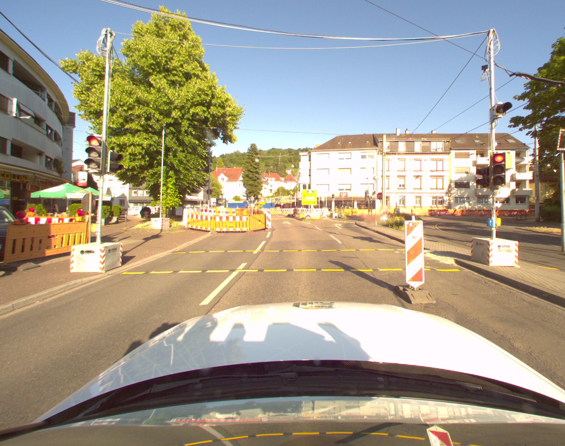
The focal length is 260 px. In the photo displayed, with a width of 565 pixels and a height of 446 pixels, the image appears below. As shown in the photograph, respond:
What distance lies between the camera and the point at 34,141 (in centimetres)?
2135

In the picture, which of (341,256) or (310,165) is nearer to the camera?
(341,256)

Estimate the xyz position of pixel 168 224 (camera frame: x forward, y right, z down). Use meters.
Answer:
(16.04, -6.63, 0.07)

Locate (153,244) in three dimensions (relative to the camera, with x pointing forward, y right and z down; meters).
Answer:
(11.08, -5.14, 0.84)

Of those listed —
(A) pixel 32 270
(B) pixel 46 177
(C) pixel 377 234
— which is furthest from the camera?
(B) pixel 46 177

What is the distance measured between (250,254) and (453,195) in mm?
47744

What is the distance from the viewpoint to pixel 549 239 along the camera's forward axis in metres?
11.7

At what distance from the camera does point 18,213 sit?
711cm

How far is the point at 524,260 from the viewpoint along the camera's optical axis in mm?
6921

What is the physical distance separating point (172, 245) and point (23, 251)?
14.0 feet

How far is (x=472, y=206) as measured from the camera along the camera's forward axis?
4277cm

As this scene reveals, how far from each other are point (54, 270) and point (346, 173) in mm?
45289

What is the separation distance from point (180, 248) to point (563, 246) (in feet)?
51.7

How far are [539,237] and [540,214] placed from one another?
15.6m

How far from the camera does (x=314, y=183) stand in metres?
49.1

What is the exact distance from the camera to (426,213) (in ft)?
131

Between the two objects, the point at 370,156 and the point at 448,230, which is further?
the point at 370,156

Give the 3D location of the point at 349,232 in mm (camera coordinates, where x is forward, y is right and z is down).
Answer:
(14660, 3940, 534)

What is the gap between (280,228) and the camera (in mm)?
18717

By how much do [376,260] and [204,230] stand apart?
12.2 m

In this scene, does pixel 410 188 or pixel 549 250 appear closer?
pixel 549 250

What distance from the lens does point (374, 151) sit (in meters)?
45.2

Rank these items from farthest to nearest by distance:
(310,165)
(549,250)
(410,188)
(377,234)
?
(310,165)
(410,188)
(377,234)
(549,250)
